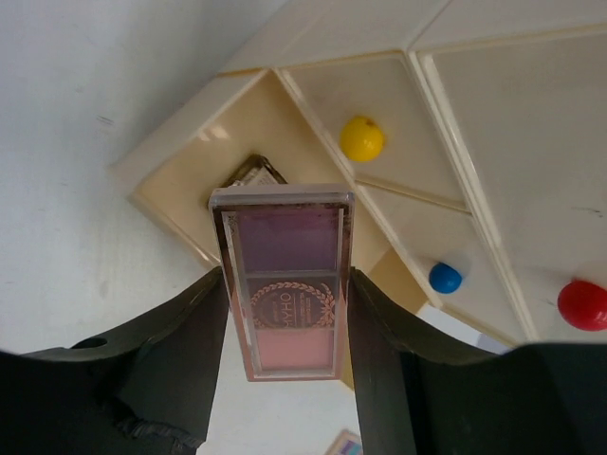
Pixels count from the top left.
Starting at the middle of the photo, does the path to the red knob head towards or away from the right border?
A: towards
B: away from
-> A: towards
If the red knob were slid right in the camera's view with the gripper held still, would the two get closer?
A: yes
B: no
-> B: no
